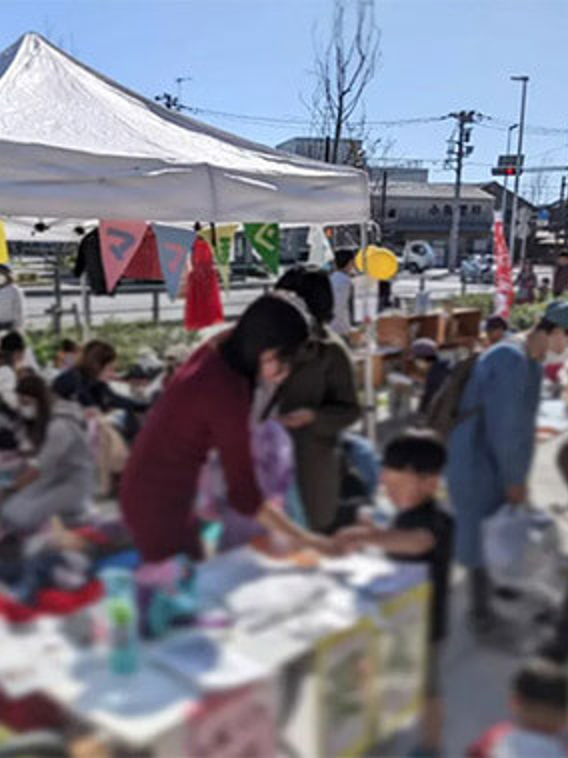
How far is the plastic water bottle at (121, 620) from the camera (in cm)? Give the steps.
Edge pixels: (116, 567), (127, 675)
Real size ≈ 19.9 cm
Size in the image = sqrt((127 - 116)^2 + (675 - 567)^2) = 109 px
Focal length ≈ 770 px
Distance = focal length * real size / size in the image = 770 * 19.9 / 109 = 140.6 cm
